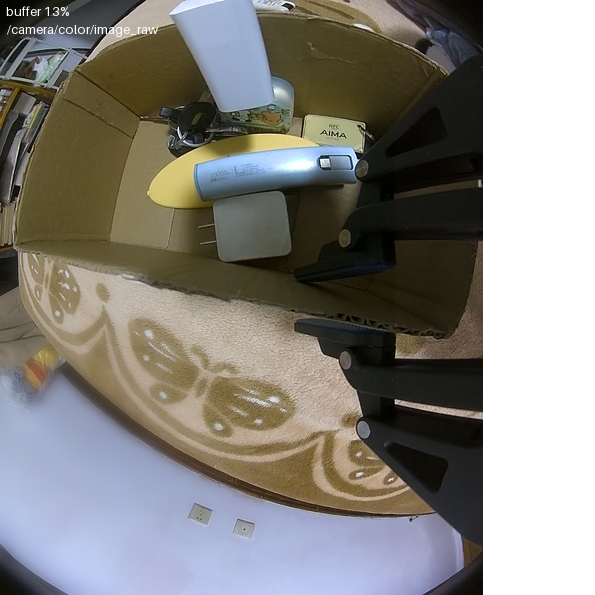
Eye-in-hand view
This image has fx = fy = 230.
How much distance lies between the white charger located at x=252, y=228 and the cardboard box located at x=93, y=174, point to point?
around 14.7cm

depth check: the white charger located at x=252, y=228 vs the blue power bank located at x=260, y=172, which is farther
the white charger

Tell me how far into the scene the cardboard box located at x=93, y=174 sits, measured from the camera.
around 14.3cm

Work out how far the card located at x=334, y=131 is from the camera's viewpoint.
around 13.3cm

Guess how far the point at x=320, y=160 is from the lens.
around 12.1cm

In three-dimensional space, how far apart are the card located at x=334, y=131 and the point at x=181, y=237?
around 15.4cm

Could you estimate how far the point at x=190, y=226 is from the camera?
around 17.8cm

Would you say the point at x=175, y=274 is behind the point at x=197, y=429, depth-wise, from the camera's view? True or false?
false

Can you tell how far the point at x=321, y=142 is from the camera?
around 14.0cm

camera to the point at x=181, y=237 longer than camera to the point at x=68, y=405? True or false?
false

